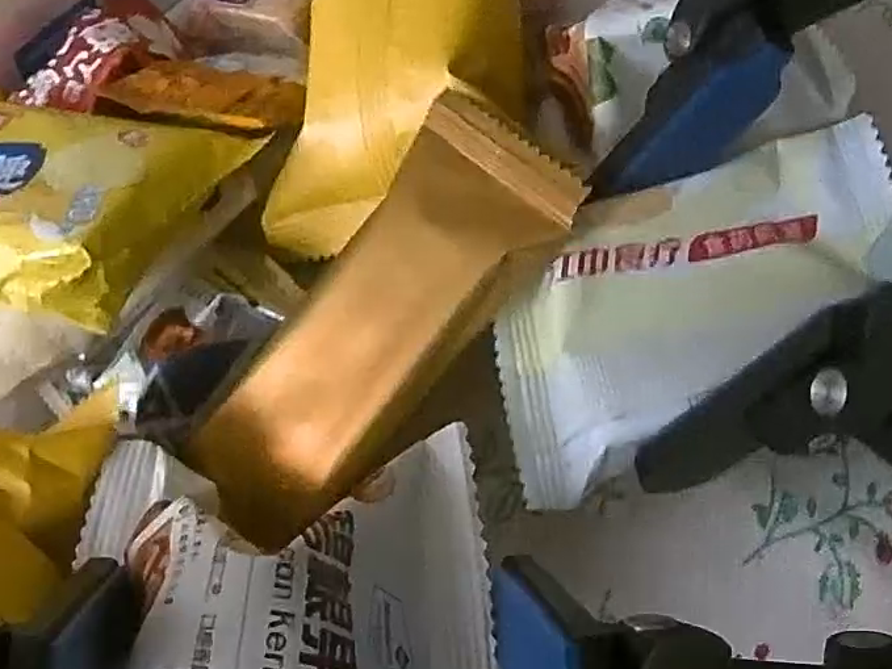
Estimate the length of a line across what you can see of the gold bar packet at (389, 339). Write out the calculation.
True span ≈ 2.9 cm
Edges: (317, 286), (439, 376)
Span in the image = sqrt((439 - 317)^2 + (376 - 286)^2) = 152 px
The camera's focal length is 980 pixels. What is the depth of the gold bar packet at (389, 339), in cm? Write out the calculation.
Depth = focal length * true span / span in the image = 980 * 2.9 / 152 = 18.7 cm
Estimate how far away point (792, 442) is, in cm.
13.7
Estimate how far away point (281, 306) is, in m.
0.211
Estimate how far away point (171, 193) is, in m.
0.201
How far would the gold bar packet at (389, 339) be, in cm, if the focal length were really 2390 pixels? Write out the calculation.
Depth = focal length * true span / span in the image = 2390 * 2.9 / 152 = 45.6 cm
